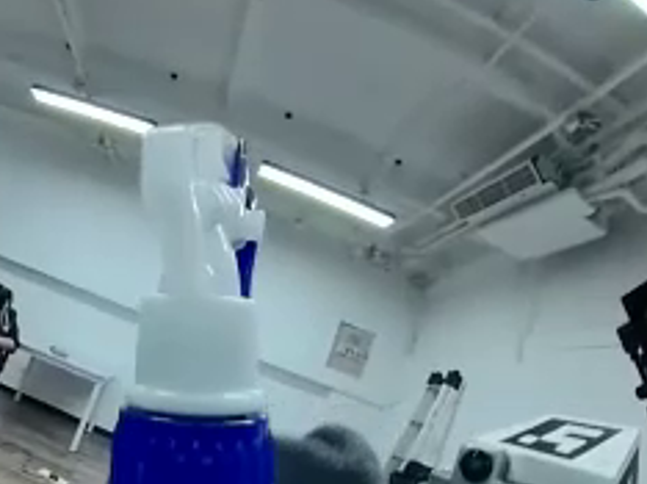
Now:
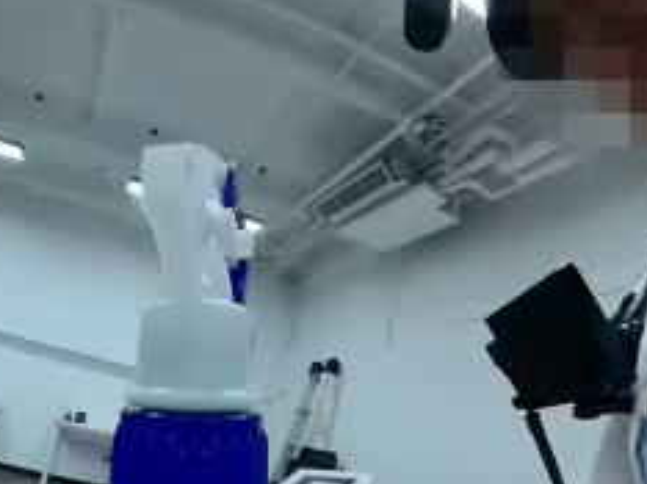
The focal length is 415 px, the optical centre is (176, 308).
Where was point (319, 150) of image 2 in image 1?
[461, 145]
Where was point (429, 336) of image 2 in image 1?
[564, 354]
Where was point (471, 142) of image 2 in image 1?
[624, 147]
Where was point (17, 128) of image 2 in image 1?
[151, 106]
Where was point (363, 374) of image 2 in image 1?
[486, 389]
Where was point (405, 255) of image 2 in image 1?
[544, 267]
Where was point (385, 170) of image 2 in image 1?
[532, 170]
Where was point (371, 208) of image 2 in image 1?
[513, 211]
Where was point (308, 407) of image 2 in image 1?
[421, 420]
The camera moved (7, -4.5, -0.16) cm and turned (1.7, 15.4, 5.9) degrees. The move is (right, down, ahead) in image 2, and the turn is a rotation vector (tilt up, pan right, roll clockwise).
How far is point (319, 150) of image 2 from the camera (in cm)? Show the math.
In image 1: (461, 145)
Lens distortion: too large to triangulate
Depth by eye: about 317.6 cm
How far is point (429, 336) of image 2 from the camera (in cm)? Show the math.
In image 1: (564, 354)
Lens distortion: too large to triangulate
Depth by eye: about 285.5 cm
